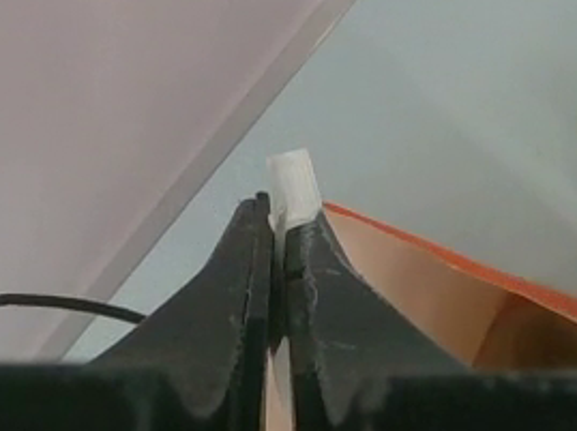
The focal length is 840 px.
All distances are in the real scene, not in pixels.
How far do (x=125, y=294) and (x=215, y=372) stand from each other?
1.940ft

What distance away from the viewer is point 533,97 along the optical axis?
0.511m

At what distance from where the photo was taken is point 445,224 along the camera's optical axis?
528mm

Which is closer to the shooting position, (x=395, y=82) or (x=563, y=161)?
(x=563, y=161)

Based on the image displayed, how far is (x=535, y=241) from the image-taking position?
0.497 meters

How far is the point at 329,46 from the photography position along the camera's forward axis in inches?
23.53

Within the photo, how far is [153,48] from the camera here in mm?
552

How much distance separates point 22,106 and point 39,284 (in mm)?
176

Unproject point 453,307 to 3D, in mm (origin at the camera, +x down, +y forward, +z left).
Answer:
(43, 410, -79)

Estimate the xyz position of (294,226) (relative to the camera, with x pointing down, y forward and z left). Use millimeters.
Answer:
(1, 125, -1)

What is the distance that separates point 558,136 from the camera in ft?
1.638

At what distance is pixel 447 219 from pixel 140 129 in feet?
0.742

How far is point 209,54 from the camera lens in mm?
586

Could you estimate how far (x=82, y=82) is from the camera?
537 millimetres

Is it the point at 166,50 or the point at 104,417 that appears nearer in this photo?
the point at 104,417

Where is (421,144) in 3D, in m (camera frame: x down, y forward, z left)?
(-0.047, 0.545, -0.087)

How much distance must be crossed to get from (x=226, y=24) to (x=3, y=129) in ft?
0.544

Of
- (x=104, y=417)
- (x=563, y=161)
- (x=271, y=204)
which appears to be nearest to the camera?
(x=104, y=417)

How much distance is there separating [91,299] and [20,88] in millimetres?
218

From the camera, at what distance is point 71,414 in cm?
3.4

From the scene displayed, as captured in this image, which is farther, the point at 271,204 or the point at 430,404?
the point at 271,204

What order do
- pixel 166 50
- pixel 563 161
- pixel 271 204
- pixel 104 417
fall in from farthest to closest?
pixel 166 50
pixel 563 161
pixel 271 204
pixel 104 417

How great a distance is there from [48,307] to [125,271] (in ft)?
0.225
